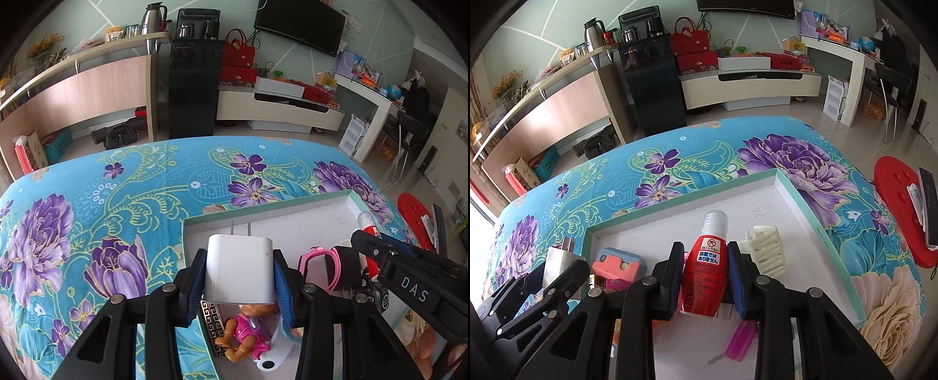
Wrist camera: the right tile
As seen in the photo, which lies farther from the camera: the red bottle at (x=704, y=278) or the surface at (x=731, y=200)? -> surface at (x=731, y=200)
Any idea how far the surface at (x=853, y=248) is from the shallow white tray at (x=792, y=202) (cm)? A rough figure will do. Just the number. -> 11
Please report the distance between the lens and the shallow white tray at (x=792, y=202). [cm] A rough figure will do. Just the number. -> 22
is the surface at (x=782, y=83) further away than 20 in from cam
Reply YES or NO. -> YES
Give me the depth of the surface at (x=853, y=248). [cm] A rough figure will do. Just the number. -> 17
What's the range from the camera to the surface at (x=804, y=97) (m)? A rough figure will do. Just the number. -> 1.37
